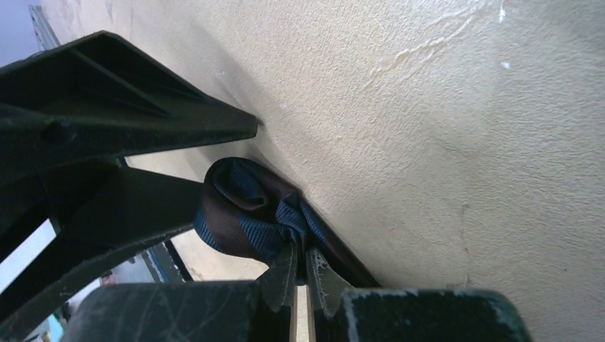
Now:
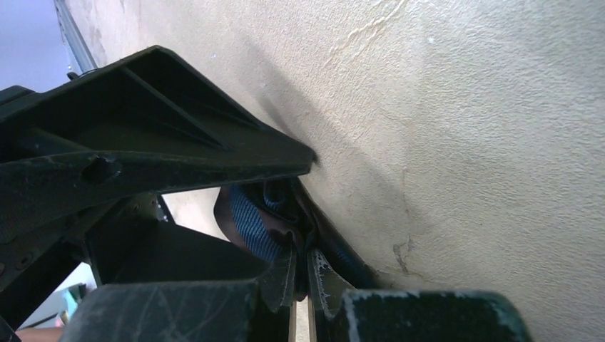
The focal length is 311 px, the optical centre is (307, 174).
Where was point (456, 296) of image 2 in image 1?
on the gripper
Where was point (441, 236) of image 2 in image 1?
[511, 279]
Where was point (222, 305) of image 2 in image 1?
on the gripper
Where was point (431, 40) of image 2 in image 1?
[506, 65]
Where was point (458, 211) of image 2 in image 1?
[534, 254]
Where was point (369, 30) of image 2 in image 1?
[424, 51]
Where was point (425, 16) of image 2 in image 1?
[499, 38]
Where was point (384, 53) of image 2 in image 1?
[442, 77]
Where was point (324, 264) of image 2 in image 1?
on the gripper
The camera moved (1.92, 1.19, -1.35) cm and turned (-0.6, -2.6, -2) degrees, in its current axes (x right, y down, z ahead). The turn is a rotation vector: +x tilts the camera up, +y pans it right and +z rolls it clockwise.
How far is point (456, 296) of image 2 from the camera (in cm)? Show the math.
Same point in image 1: it moves with the camera, so can't triangulate
Depth by eye: about 3.3 cm
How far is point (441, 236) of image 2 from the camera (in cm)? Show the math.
Same point in image 1: (511, 279)
Lens distortion: small
Corrected for the turn = (511, 279) rotated by (0.6, 2.6, 2) degrees = (527, 286)
Shift in x = 527 - 441 = 86 px
Pixels from centre = 527 - 307 = 220 px
Depth = (focal length * move right - pixels from centre * move ahead) / shift = (311 * 1.92 - 220 * (-1.35)) / 86 = (597.12 - (-297)) / 86 = 894.12 / 86 = 10.4 cm
